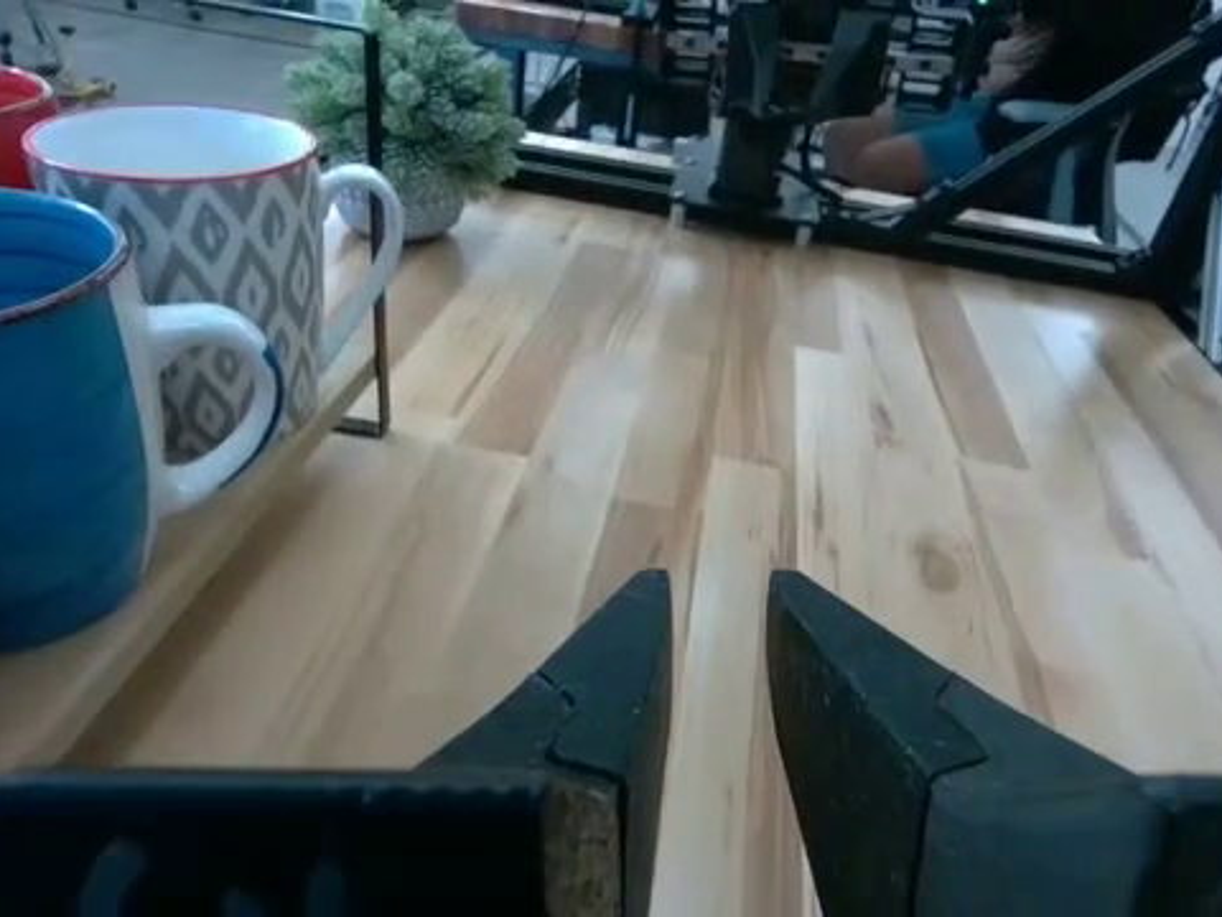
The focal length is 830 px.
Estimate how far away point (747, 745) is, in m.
0.285
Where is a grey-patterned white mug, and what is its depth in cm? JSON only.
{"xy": [207, 189], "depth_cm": 23.9}
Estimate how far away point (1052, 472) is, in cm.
45.5
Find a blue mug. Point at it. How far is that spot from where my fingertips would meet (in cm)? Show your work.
Where the fingertips would meet: pixel (728, 609), depth ≈ 11.0 cm
Blue mug: pixel (3, 347), depth ≈ 17.1 cm
Ahead = object depth − fingertip depth = 17.1 − 11.0 = 6.1 cm
Right of the fingertips ≈ -14.6 cm
Down from the fingertips ≈ -4.4 cm
Distance = √(ahead² + right² + down²) = √(6.1² + (-14.6)² + (-4.4)²) = 16.4 cm
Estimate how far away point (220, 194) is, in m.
0.241
